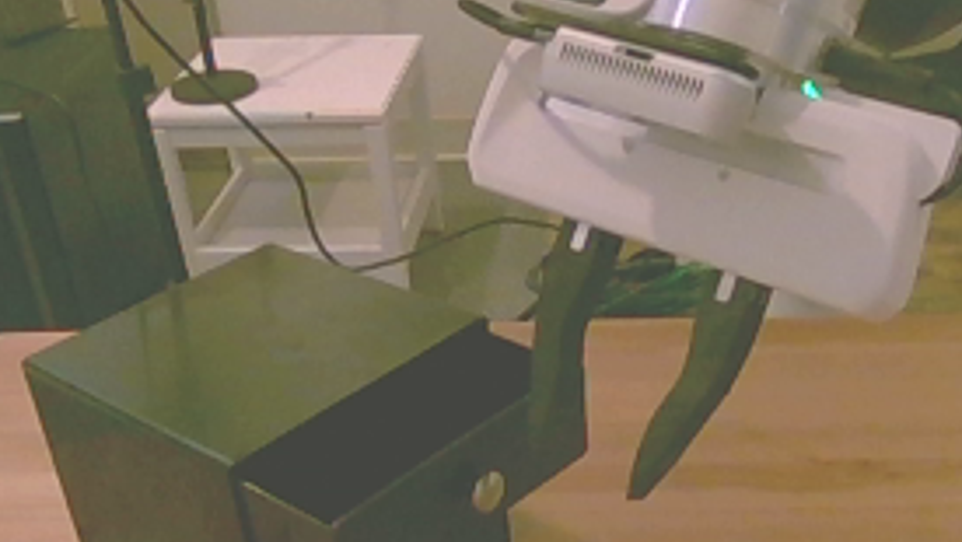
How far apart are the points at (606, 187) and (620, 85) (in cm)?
4.3
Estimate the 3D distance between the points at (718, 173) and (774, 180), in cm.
2.4
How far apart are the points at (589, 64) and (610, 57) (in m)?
0.014
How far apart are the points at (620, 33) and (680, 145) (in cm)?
5.2
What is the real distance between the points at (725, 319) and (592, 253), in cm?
6.8
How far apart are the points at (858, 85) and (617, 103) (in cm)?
9.9
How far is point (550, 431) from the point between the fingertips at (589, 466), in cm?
2.6
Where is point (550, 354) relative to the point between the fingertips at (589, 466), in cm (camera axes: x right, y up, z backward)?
-1.6, 4.7, 0.1
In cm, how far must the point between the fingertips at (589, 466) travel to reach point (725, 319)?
8.9
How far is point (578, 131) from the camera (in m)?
0.566
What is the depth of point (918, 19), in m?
0.623
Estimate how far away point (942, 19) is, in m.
0.625
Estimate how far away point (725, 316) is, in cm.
53.7
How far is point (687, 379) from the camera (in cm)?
54.3
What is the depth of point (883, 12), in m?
0.624
